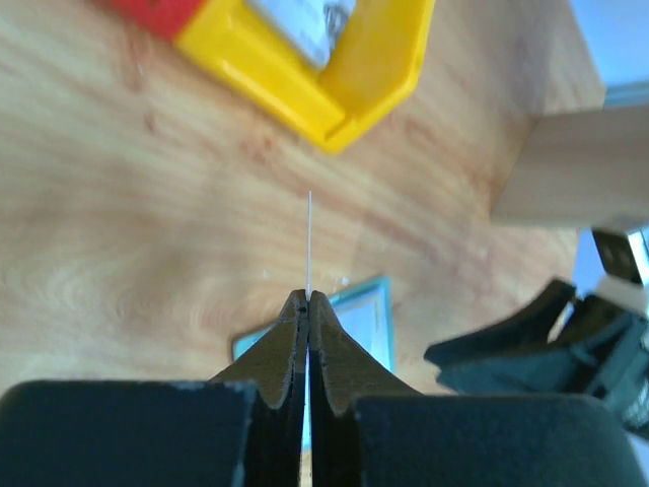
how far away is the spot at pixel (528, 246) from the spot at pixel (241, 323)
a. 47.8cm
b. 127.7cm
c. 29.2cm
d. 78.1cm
a
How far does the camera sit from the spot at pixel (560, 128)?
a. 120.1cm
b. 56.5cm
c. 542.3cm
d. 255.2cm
b
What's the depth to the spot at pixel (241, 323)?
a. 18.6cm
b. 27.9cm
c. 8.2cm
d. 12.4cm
b
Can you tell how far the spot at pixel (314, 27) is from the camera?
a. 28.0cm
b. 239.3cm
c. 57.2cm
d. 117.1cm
a
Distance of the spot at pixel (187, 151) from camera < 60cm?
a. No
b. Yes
b
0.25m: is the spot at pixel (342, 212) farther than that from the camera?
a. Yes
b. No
a
